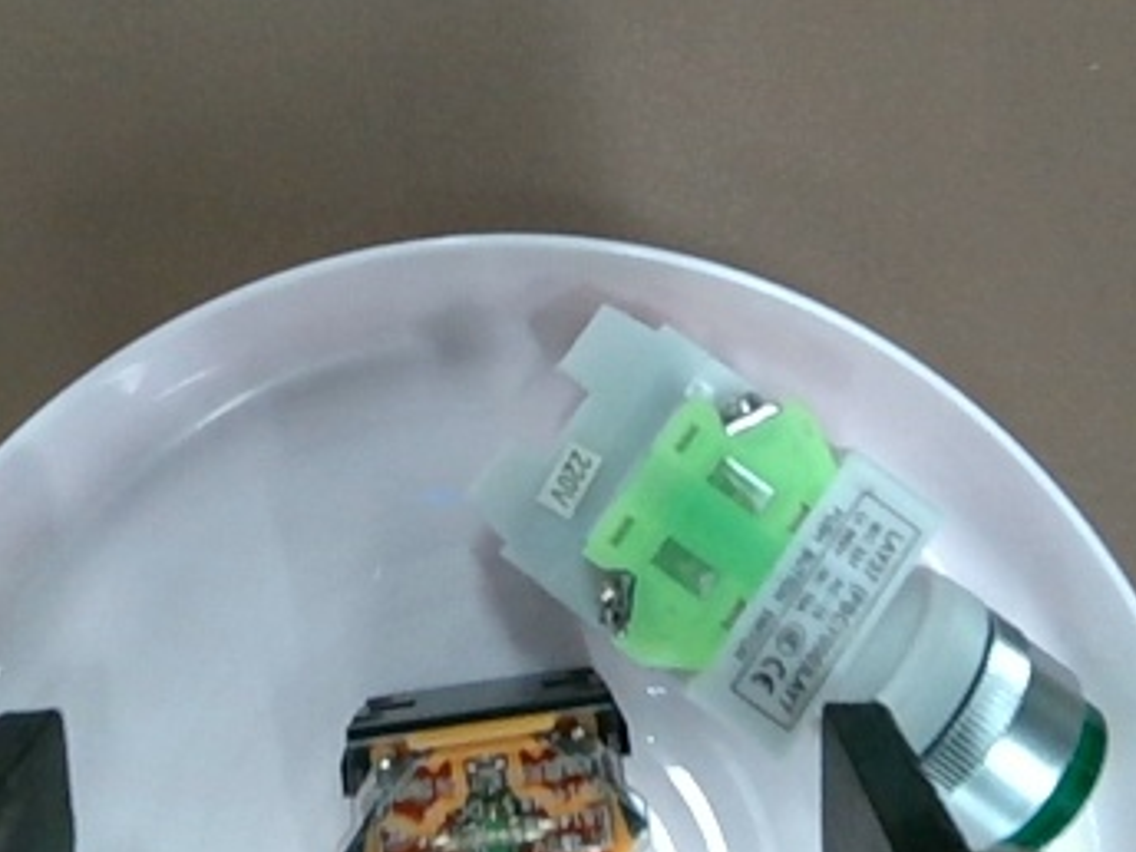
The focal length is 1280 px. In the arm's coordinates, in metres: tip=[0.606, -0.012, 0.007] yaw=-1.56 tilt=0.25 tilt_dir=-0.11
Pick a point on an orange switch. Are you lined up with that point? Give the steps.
Orange switch: pixel (493, 827)
Going straight down, the gripper lands at: (446, 728)
Gap right in the picture ≈ 0.006 m
Gap up in the picture ≈ -0.008 m
Picture right, in the arm's axes = (cos(yaw), sin(yaw)) = (cos(-1.56), sin(-1.56)) = (0.011, -1.000)
Picture up, in the arm's axes = (-sin(yaw), cos(yaw)) = (1.000, 0.011)
Move = gap right × picture right + gap up × picture up = 0.006 × (0.011, -1.000) + (-0.008) × (1.000, 0.011) = (-0.008, -0.006) m
Target = tip + move = (0.606, -0.012) + (-0.008, -0.006) = (0.598, -0.018) m
Length of the move = √((-0.008)² + (-0.006)²) = 0.010 m
Lined up (within 0.02 m)? 0.010 < 0.02, so yes
